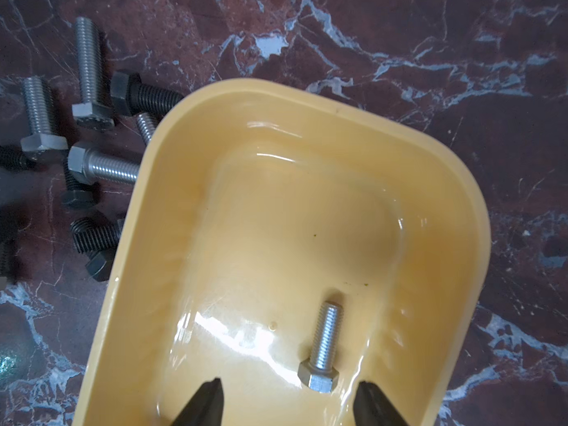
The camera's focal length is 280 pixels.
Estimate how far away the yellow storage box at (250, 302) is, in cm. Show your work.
Real size ≈ 16.4 cm
Opposite edges: (113, 266), (456, 358)
Size in pixels = √((456 − 113)² + (358 − 266)²) = 355 px
Distance = focal length × real size / size in pixels = 280 × 16.4 / 355 = 12.9 cm
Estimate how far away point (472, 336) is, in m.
0.192
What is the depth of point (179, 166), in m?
0.148
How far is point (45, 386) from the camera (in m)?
0.208
